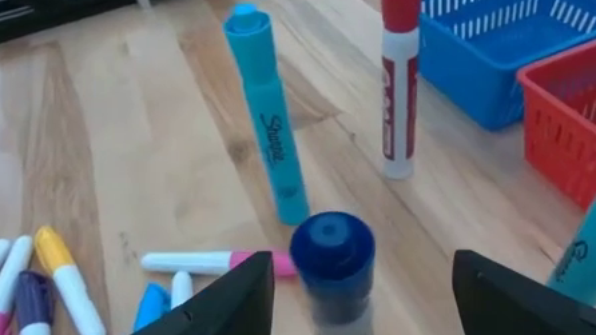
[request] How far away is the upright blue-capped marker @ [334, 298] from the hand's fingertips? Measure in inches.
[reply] approximately 0.7 inches
